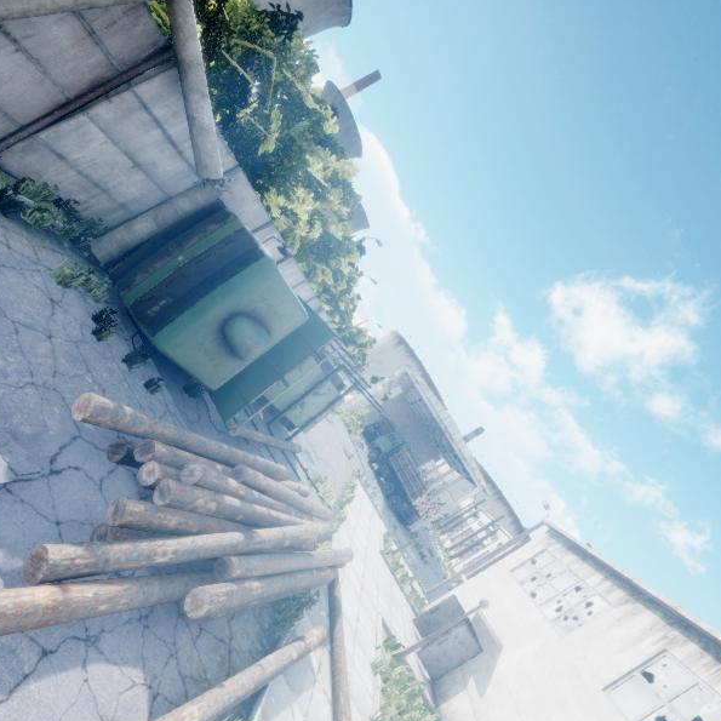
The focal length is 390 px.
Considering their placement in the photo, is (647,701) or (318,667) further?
(647,701)

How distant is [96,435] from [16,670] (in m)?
2.95

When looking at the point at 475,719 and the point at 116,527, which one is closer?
the point at 116,527

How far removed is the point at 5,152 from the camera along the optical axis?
6948mm

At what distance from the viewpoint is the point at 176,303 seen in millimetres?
8962

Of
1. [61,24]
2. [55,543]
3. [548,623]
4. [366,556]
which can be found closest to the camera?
[55,543]

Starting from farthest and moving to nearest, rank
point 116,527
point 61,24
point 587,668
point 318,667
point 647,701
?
point 647,701 → point 587,668 → point 318,667 → point 61,24 → point 116,527

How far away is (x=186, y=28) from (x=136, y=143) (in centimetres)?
248

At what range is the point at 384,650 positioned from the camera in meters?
11.7

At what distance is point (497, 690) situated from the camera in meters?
12.2

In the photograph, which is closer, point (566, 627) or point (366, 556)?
point (366, 556)

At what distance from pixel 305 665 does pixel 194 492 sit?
4532 mm

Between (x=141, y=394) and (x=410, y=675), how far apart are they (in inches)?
431

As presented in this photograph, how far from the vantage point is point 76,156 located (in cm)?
761

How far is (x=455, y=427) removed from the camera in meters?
36.0

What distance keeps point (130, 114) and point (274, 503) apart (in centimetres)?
788

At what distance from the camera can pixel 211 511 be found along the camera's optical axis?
18.7ft

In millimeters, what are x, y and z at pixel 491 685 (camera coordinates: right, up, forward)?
(4329, -10733, 12566)

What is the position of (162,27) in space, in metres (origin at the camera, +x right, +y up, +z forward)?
(-13.88, 23.45, 27.98)

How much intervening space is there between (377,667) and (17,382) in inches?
406

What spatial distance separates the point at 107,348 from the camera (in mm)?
7107

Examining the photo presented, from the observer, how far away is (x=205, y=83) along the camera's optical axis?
7.01 m

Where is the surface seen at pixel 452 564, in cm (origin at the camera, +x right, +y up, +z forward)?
(1617, -3568, 6704)
